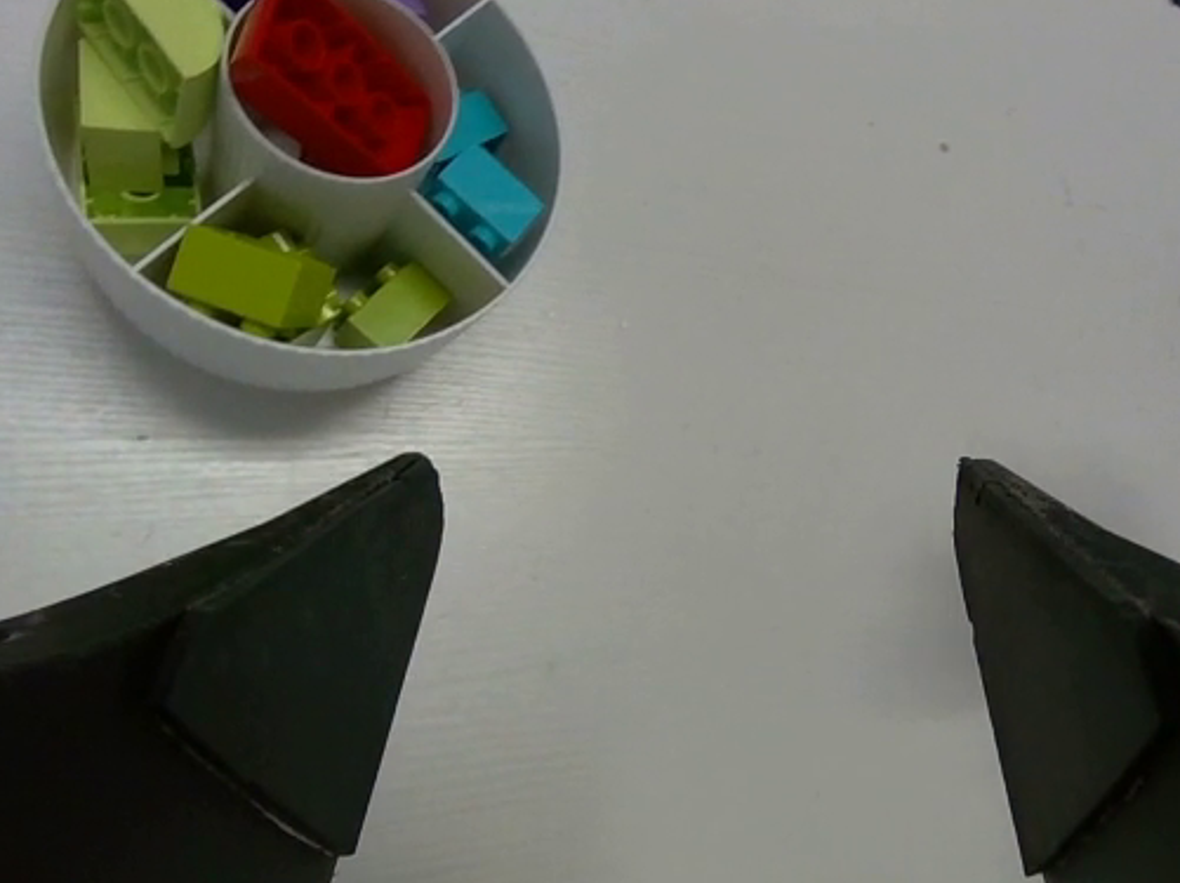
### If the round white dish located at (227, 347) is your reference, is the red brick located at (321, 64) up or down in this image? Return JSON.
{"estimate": "up"}

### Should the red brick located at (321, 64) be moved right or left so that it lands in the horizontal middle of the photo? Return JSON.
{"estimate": "right"}

